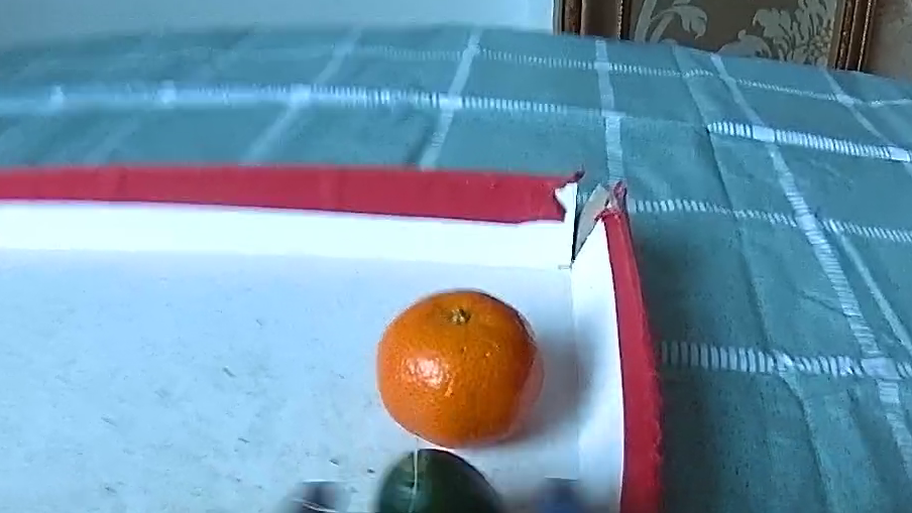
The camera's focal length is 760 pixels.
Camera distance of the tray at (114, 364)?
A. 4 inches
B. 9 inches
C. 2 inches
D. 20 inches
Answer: B
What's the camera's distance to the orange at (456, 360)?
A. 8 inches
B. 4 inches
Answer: A
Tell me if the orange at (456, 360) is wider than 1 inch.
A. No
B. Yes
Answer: B
